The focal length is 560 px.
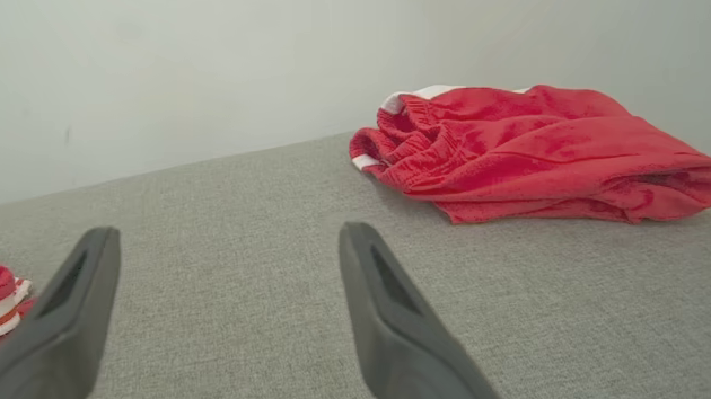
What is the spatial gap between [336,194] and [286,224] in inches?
1.90

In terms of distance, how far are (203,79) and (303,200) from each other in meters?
0.290

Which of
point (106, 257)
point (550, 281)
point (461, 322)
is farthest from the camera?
point (550, 281)

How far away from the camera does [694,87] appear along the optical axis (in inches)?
29.60

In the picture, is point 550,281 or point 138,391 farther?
point 550,281

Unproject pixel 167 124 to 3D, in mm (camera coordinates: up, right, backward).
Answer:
(85, -209, -595)

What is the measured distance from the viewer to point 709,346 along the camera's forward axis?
0.249 meters

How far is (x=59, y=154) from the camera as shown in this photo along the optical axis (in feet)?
1.882

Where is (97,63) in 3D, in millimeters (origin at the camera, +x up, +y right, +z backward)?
(145, -270, -550)

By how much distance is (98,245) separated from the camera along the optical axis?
0.309 ft

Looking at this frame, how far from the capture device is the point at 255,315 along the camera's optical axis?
0.869 feet

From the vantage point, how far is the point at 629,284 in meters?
0.284

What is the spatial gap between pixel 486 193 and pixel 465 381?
0.248 m

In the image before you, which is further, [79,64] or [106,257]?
[79,64]

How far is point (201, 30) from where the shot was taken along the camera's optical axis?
56.8 cm

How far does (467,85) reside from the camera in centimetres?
67.3

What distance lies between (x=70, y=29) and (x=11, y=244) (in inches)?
11.27

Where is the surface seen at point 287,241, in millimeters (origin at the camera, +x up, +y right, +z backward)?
(-25, -40, -321)

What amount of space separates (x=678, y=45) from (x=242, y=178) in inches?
22.69

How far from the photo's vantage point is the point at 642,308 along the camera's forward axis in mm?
270

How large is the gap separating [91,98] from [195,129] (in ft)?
0.384

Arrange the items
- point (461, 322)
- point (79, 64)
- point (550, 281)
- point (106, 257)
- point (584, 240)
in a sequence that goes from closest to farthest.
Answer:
point (106, 257)
point (461, 322)
point (550, 281)
point (584, 240)
point (79, 64)
